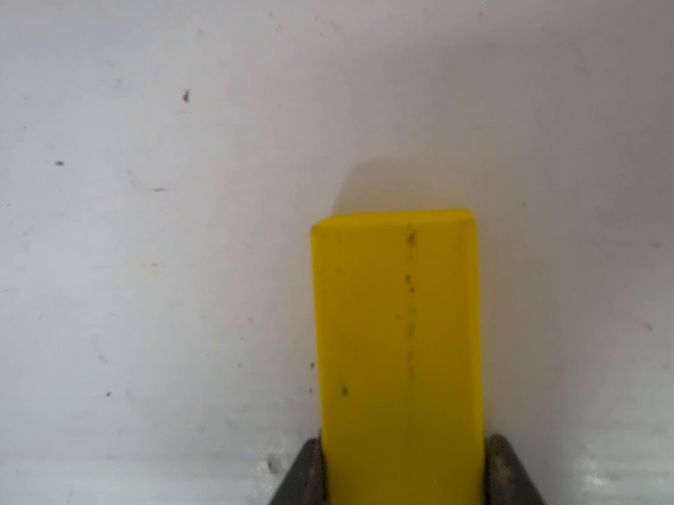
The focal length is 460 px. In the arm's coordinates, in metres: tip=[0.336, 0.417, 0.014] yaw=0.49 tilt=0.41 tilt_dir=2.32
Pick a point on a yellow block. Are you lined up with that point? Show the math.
Yellow block: at (394, 263)
Spot straight below the gripper: (396, 464)
Gap right in the picture: about 0.001 m
Gap up in the picture: about 0.042 m
Picture right, in the arm's axes = (cos(yaw), sin(yaw)) = (cos(0.49), sin(0.49)) = (0.882, 0.471)
Picture up, in the arm's axes = (-sin(yaw), cos(yaw)) = (-0.471, 0.882)
Move = gap right * picture right + gap up * picture up = 0.001 * (0.882, 0.471) + 0.042 * (-0.471, 0.882) = (-0.019, 0.038) m
New position = tip + move = (0.336, 0.417) + (-0.019, 0.038) = (0.317, 0.455) m
Distance to move = sqrt((-0.019)^2 + 0.038^2) = 0.042 m
Lined up (within 0.02 m)? 0.042 >= 0.02, so no
